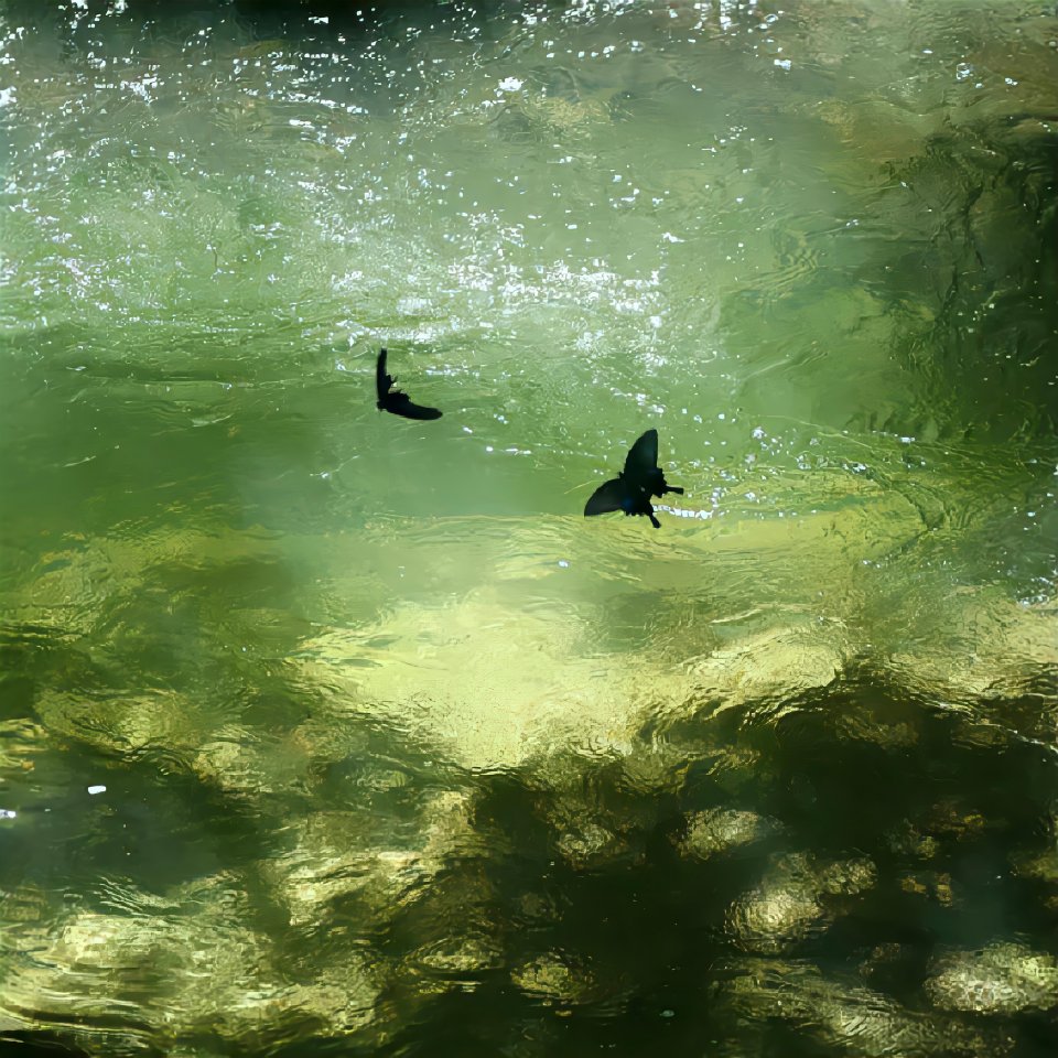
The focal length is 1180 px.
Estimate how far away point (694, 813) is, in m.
1.342
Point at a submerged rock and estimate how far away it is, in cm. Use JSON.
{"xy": [795, 902], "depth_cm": 134.1}
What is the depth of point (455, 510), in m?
1.375
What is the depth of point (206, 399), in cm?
137.7
